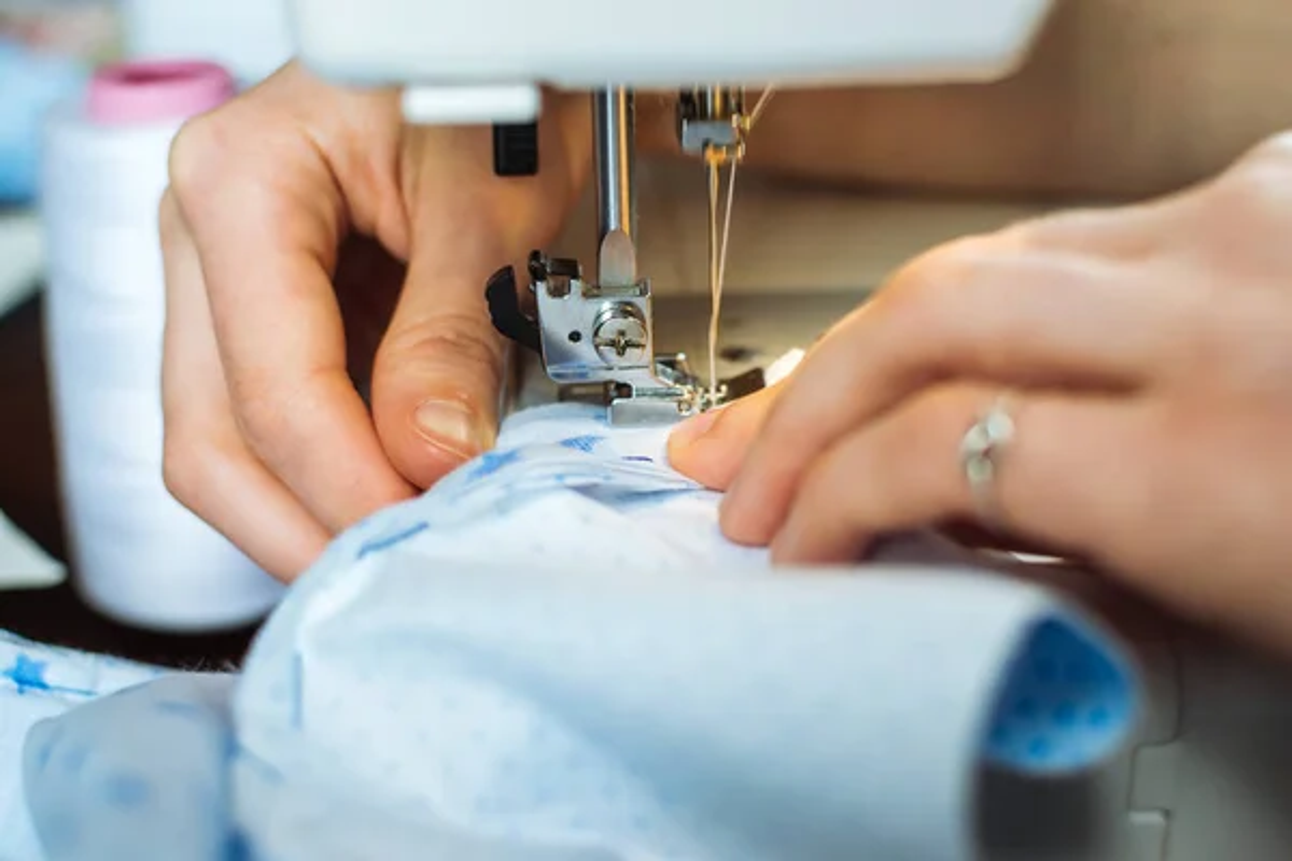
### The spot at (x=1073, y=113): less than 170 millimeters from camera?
No

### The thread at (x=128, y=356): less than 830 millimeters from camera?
Yes

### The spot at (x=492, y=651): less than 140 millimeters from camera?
No

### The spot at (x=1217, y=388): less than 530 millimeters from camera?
Yes

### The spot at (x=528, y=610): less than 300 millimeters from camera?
Yes

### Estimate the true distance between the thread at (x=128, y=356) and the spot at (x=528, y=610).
Approximately 21.7 centimeters.

